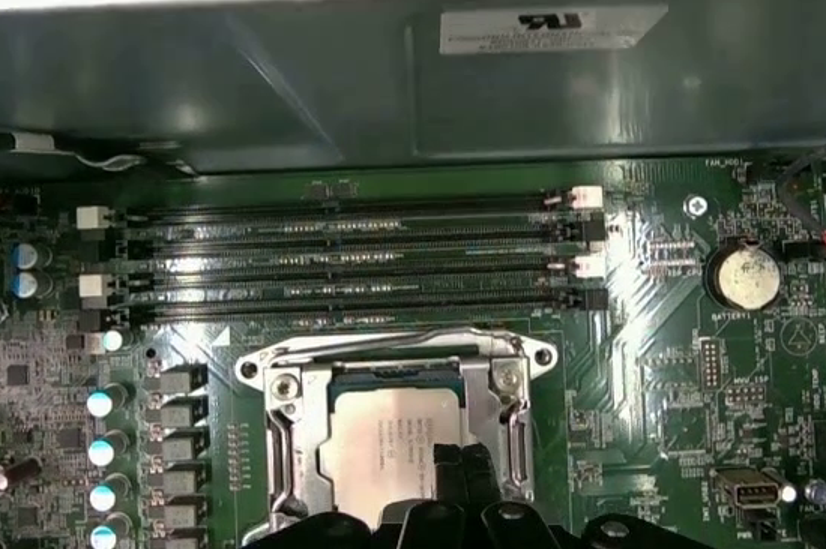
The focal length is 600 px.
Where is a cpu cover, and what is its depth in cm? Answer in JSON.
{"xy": [398, 365], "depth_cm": 18.5}
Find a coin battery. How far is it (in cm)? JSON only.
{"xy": [741, 272], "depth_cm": 18.7}
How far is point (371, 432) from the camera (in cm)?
18.2
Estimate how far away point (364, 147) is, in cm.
16.5
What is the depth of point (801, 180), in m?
0.194
